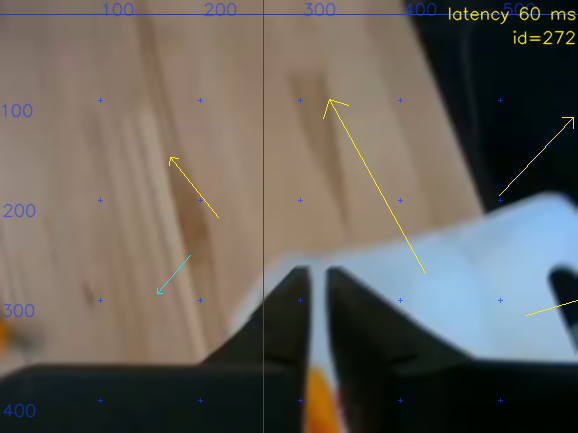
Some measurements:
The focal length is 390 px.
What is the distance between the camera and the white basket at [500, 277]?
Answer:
Estimated at 10.3 inches.
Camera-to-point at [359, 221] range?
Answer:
Roughly 10.3 inches from the viewpoint.
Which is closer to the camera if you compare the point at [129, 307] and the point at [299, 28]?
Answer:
The closer one is the point at [129, 307].
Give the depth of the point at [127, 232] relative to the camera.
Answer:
8.2 inches or so.
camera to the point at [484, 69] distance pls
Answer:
Around 13.3 inches.
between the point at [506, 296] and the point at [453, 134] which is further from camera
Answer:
the point at [453, 134]
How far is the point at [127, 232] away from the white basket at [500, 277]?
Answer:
Close to 9.3 inches.
